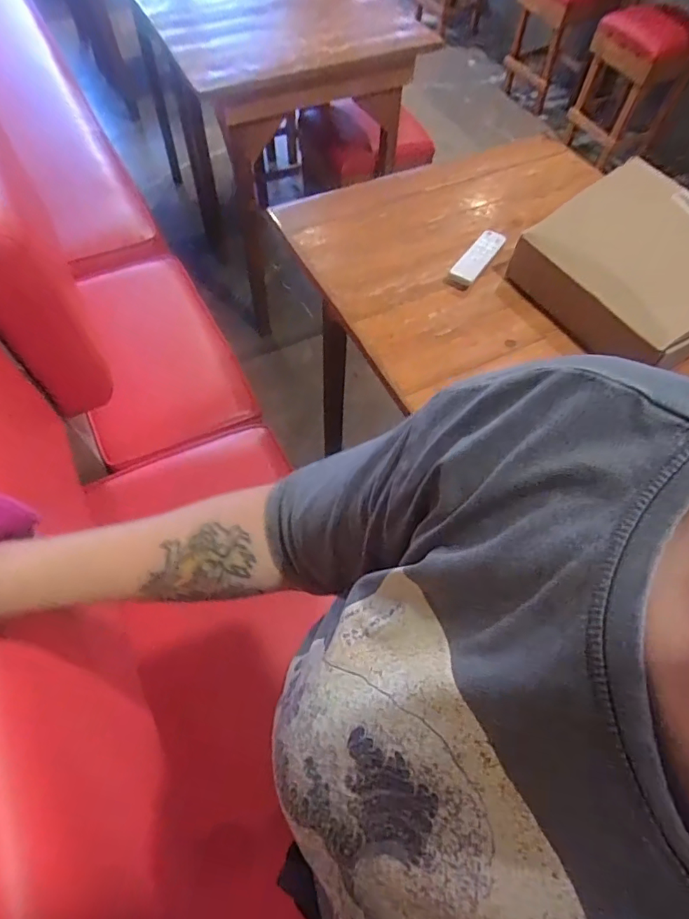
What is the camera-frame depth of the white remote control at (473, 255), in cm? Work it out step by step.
Edge pixels: (500, 233), (455, 283)
True span across the view ~ 11.0 cm
Apparent span = sqrt((500 - 455)**2 + (283 - 233)**2) = 67 px
Focal length ~ 500 px
Depth = focal length * true span / apparent span = 500 * 11.0 / 67 = 82.1 cm
